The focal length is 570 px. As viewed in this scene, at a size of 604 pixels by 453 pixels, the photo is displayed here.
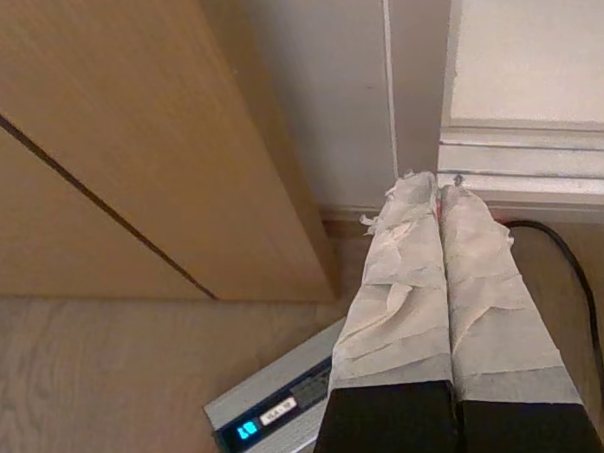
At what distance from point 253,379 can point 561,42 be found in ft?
1.99

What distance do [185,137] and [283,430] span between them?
1.299 feet

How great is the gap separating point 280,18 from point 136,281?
0.39 m

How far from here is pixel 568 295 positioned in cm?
68.8

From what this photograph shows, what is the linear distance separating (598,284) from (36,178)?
632 mm

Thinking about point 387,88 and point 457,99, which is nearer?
point 387,88

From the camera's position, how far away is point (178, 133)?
1.196ft

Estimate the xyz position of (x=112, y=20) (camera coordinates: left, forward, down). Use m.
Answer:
(0.087, 0.275, -0.096)

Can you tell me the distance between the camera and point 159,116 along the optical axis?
34.8 cm

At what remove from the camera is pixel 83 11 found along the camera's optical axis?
27.2 cm

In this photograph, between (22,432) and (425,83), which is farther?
(22,432)

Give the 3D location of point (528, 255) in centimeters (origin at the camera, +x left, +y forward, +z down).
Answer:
(-29.7, 71.6, 3.9)

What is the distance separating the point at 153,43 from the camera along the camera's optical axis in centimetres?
28.7

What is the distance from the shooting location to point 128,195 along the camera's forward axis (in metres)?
0.46

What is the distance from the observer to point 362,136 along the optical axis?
1.854ft

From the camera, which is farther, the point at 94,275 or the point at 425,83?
the point at 94,275

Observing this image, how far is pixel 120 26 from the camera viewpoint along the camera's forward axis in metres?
0.28
